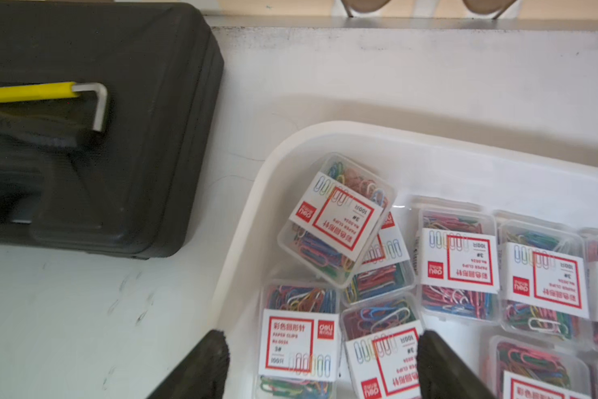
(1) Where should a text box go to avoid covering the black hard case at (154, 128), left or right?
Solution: right
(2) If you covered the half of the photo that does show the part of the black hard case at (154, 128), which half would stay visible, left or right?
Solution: right
